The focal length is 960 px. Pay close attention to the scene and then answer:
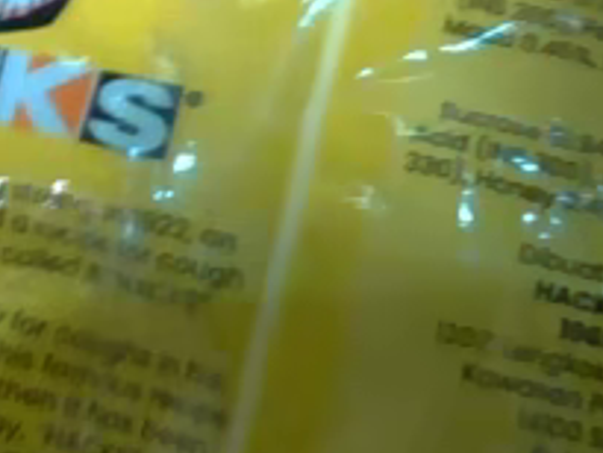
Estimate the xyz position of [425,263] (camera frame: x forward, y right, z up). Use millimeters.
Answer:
(61, 8, -2)

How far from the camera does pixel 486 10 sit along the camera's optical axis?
2.40 inches

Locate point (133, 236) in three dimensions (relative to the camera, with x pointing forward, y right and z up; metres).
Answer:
(0.062, -0.011, -0.001)

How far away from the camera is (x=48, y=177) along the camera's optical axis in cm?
6.2

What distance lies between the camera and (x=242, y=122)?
0.062 meters

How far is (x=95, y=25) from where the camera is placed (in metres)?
0.063

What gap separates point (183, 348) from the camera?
0.204ft

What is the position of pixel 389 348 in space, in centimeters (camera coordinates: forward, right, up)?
(6.1, 0.6, -0.8)

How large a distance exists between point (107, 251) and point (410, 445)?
2.3 cm

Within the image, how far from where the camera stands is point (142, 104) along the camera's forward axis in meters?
0.062

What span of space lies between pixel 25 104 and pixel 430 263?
29 mm

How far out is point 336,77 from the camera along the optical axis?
0.201ft

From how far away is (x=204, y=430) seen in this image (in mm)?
62

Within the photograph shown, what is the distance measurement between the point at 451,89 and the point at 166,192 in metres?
0.019

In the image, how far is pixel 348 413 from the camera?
6.2cm

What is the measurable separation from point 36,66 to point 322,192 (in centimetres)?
2.1

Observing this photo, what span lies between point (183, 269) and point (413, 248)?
1.5 centimetres
